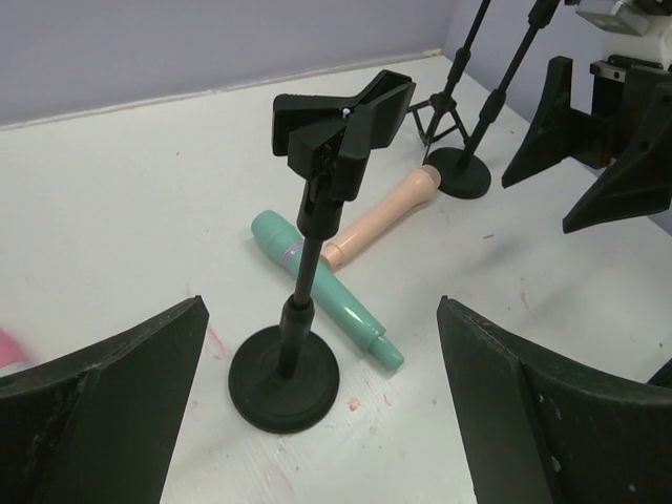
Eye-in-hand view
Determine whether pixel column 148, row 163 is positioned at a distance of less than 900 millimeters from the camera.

Yes

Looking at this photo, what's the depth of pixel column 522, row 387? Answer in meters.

0.082 meters

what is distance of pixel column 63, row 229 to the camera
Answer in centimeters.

47.5 centimeters

